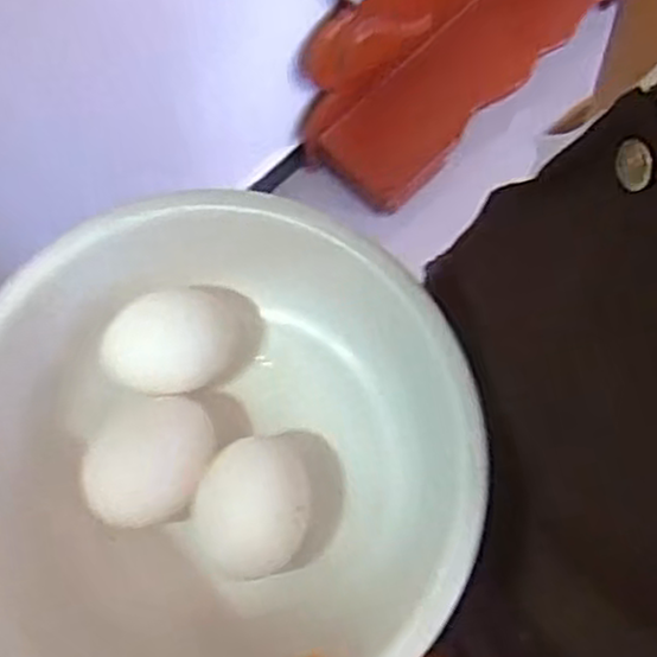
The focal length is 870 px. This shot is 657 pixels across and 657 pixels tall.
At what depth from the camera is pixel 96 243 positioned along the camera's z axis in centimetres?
32.3

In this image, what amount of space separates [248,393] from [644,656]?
0.592 ft

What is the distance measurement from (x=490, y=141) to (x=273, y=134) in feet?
1.258

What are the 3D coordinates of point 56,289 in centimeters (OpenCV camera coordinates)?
(-10.2, -1.4, 32.6)

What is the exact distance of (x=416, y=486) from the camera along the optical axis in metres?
0.343

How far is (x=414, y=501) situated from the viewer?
343mm

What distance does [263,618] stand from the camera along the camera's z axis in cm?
34.3

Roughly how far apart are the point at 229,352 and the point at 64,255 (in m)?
0.074

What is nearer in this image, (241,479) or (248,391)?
(241,479)

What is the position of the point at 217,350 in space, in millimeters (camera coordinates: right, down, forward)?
(-44, 9, 346)

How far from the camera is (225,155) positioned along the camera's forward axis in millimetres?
1527

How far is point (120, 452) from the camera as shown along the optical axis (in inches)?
13.17

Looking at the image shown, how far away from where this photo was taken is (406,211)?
162.9 centimetres

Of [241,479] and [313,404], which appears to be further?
[313,404]

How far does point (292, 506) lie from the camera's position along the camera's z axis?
324 mm

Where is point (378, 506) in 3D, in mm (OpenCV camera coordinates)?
(20, 73, 351)

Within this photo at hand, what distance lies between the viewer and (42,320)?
0.329m

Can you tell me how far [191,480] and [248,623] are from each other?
2.44 inches

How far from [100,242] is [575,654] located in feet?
0.771

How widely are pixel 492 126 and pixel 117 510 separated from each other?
1.325m
